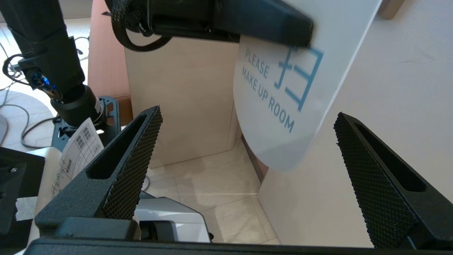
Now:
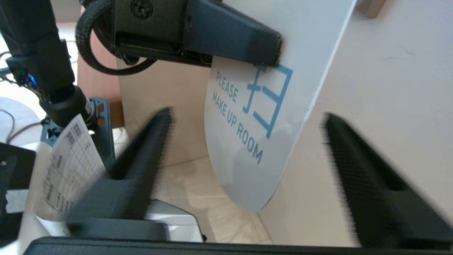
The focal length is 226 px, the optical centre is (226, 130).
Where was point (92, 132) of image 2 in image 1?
[102, 131]
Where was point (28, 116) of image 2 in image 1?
[41, 112]
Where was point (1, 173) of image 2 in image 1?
[12, 180]
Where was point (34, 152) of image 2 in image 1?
[44, 158]
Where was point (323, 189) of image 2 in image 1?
[332, 192]
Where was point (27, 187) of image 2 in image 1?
[37, 194]
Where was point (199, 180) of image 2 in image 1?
[207, 177]
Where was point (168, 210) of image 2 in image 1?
[173, 207]
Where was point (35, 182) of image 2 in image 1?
[44, 189]
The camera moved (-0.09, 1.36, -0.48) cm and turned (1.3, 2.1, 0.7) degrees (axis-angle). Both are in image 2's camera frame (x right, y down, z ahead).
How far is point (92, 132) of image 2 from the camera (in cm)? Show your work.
Match in image 1: (102, 131)
Lens distortion: small
With the camera's turn undone = (102, 131) rotated by (-1.3, -2.1, -0.7) degrees = (91, 138)
Disparity in y = 138 - 132 = 6 px, too small to triangulate
Depth by eye ≈ 51.0 cm
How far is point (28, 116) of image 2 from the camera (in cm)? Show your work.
Match in image 1: (41, 112)
Lens distortion: small
With the camera's turn undone = (41, 112) rotated by (-1.3, -2.1, -0.7) degrees = (27, 119)
Disparity in y = 119 - 116 = 3 px, too small to triangulate
Depth by eye ≈ 123.8 cm
